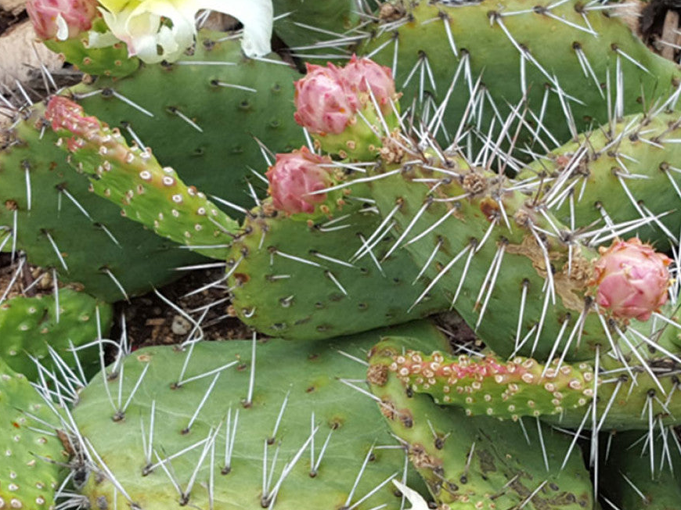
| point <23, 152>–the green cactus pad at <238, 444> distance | 15.4 centimeters |
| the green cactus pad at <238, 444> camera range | 62.1 centimeters |
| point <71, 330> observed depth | 70.6 centimeters |
